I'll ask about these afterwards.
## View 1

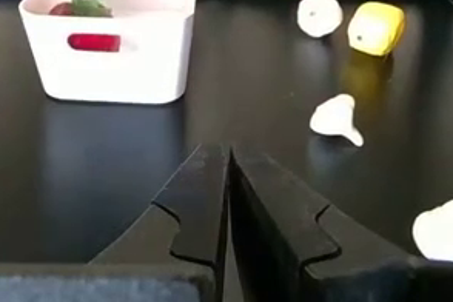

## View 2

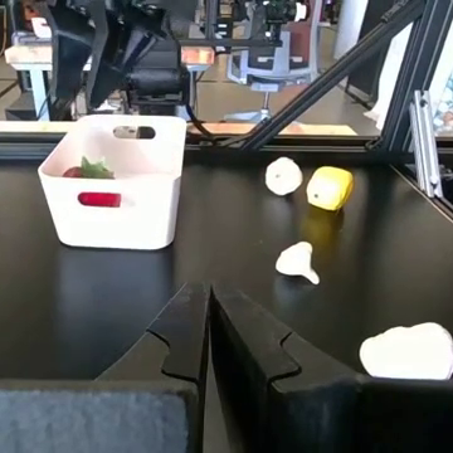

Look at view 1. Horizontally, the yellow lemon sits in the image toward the right.
